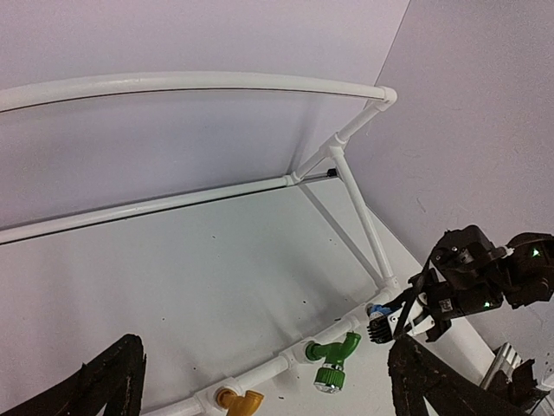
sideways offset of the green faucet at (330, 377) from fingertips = 76 mm to the right
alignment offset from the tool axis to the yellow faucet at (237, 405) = 36 mm to the left and 229 mm down
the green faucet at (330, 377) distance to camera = 322 mm
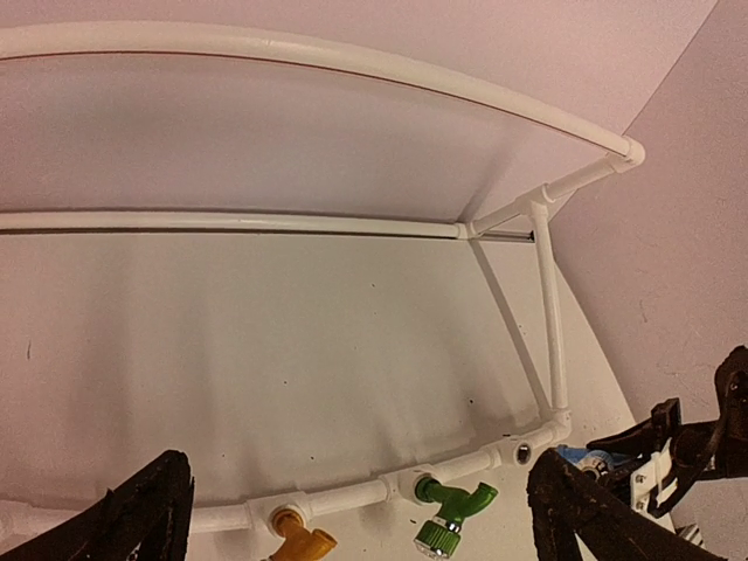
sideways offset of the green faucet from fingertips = 64 mm to the right
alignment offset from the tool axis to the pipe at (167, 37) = 126 mm to the left and 135 mm up
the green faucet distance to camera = 291 mm
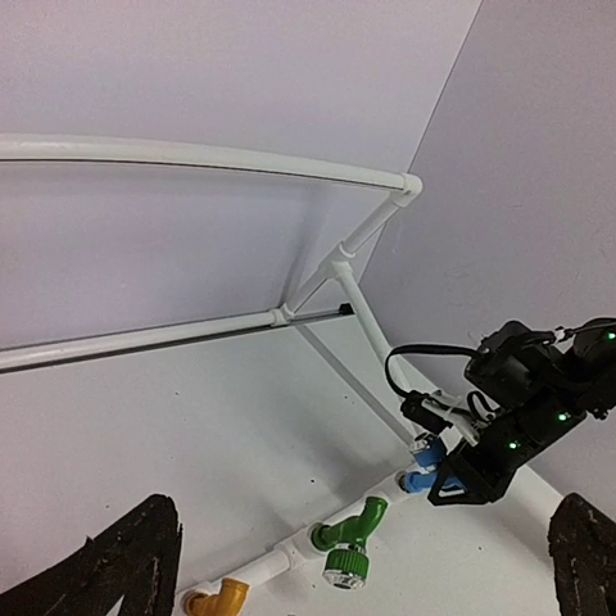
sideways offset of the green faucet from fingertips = 22 mm to the left
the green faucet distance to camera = 350 mm
